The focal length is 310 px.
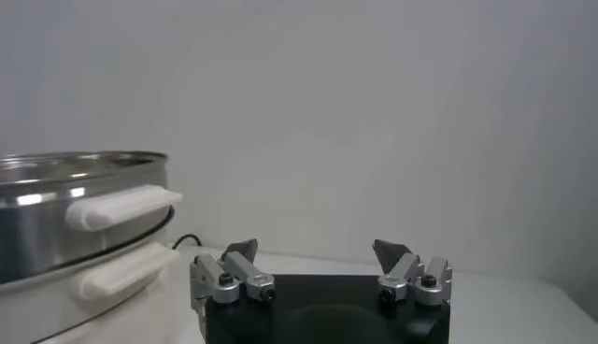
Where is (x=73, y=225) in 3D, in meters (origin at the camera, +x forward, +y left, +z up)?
(0.241, 0.182, -0.042)

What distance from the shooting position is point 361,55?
19.79 inches

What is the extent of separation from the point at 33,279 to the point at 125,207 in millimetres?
80

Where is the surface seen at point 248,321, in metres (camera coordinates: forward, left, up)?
(0.130, 0.023, -0.063)

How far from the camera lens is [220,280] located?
0.479ft

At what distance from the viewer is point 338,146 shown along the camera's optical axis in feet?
1.771

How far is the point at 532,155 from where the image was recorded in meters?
0.471

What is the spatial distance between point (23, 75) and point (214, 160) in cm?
54.1

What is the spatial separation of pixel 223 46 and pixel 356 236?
43.2 centimetres

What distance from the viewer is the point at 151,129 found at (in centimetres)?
64.6

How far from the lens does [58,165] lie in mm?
445

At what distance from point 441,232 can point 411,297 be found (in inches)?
16.60

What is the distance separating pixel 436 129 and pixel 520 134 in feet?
0.402

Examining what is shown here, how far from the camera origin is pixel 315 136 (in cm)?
54.8

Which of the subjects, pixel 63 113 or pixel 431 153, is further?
pixel 63 113

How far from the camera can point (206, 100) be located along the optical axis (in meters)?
0.601

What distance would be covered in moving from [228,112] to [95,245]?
0.377m

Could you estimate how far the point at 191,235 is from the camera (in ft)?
2.090

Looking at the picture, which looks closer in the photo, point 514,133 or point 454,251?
point 514,133

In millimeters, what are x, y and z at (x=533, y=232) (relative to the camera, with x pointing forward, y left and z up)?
(494, -376, -96)

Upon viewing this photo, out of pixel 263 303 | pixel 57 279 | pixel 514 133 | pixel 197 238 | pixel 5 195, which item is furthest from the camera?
pixel 197 238

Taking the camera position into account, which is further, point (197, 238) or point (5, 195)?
point (197, 238)

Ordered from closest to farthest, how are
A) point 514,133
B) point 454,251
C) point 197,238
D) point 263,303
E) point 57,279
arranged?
1. point 263,303
2. point 57,279
3. point 514,133
4. point 454,251
5. point 197,238
